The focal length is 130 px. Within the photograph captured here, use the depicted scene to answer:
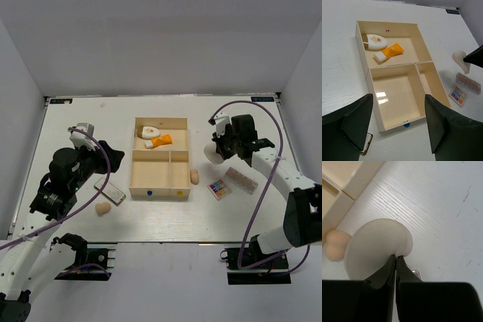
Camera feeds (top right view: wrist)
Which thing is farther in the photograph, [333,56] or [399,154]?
[333,56]

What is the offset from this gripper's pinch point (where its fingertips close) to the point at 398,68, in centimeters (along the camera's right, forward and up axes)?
(-0.6, 26.6, 5.6)

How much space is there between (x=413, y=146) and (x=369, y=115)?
305 millimetres

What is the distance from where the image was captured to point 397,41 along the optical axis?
0.52 metres

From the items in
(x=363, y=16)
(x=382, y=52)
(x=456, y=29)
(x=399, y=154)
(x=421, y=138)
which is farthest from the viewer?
(x=456, y=29)

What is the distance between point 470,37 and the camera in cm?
73.9

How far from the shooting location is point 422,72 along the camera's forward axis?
50.4 centimetres

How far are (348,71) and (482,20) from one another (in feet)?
2.57

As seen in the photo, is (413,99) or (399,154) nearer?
(399,154)

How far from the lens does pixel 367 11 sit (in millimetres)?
529

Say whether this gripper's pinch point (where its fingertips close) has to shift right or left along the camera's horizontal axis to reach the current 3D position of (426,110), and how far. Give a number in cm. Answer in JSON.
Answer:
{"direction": "right", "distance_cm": 2.9}

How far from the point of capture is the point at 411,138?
15.58 inches

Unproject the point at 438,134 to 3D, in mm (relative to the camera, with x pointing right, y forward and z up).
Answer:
(24, 89, -37)

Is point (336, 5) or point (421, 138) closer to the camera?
point (421, 138)

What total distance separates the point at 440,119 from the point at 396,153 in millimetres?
335

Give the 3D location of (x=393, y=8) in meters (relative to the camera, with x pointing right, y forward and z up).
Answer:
(-0.039, 0.597, 0.326)

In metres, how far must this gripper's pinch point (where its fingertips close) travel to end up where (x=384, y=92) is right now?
0.28

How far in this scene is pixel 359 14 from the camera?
0.51 m

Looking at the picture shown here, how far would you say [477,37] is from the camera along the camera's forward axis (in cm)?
79.3

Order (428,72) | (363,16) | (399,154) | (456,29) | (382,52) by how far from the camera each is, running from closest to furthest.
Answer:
1. (399,154)
2. (382,52)
3. (428,72)
4. (363,16)
5. (456,29)

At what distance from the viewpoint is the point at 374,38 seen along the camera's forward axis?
455mm

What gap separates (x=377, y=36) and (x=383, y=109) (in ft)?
0.83

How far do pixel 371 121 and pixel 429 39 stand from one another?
436 mm

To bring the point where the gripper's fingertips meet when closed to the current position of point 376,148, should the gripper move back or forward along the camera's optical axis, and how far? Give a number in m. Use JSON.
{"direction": "forward", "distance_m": 0.200}

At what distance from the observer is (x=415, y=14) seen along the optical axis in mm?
638

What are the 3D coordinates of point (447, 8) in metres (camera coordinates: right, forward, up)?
(0.275, 0.792, 0.433)

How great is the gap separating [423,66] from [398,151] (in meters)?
0.28
